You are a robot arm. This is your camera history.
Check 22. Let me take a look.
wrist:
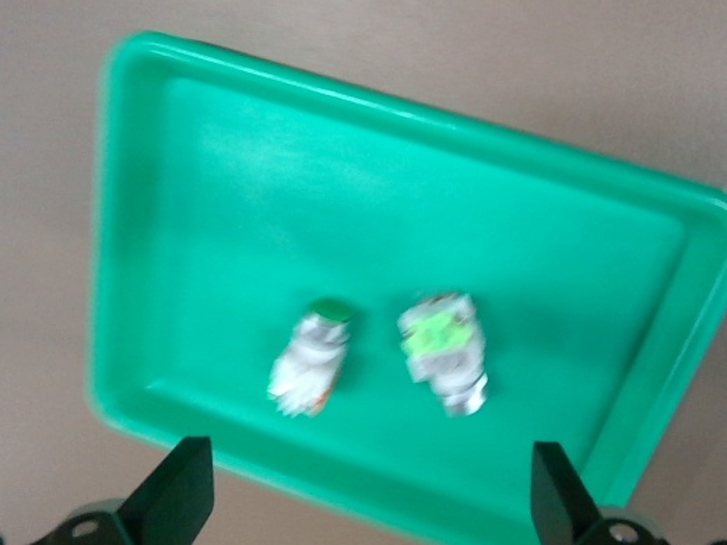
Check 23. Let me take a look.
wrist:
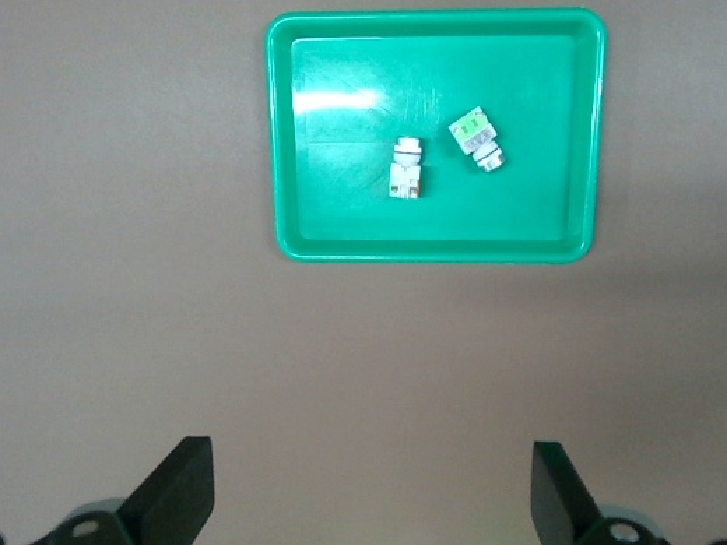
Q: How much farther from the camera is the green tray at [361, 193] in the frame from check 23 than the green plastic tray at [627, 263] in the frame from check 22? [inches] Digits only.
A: 12.0
